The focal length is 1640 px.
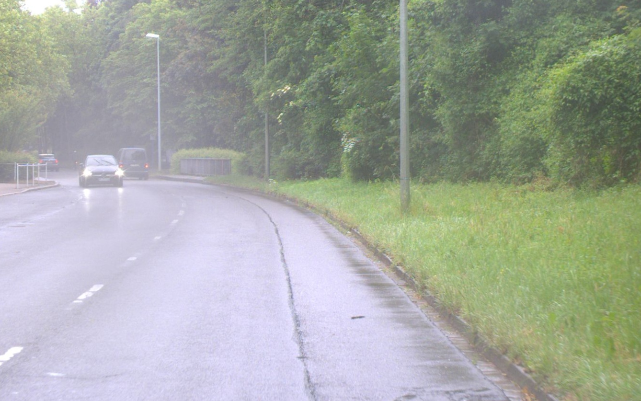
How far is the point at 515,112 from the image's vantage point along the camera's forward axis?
40227mm

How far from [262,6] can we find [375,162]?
702 inches

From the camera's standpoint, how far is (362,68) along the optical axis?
190ft

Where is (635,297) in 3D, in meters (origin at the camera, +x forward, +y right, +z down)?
(12.82, 2.45, 0.75)

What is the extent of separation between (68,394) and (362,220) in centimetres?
2139

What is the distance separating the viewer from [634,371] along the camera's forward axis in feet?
30.9

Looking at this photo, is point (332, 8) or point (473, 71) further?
point (332, 8)

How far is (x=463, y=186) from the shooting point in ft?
123

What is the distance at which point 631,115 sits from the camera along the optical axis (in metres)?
28.5

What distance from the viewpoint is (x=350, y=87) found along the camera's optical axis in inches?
1932

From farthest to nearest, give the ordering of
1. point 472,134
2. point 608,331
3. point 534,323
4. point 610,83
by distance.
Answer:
point 472,134 → point 610,83 → point 534,323 → point 608,331

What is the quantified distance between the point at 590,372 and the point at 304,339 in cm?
421

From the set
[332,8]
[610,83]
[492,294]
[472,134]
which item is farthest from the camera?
[332,8]

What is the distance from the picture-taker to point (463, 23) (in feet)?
137

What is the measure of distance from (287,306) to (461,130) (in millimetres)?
28217

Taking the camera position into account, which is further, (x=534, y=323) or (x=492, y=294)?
(x=492, y=294)

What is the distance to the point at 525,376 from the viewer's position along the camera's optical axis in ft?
36.1

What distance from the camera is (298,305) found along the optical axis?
16.6 metres

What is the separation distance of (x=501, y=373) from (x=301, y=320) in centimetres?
360

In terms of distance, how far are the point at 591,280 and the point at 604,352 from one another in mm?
4020

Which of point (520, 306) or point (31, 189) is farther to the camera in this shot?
point (31, 189)

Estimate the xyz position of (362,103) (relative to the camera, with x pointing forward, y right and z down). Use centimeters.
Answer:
(4986, 128, -293)

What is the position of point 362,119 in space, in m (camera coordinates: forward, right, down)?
(50.17, 1.27, -2.47)
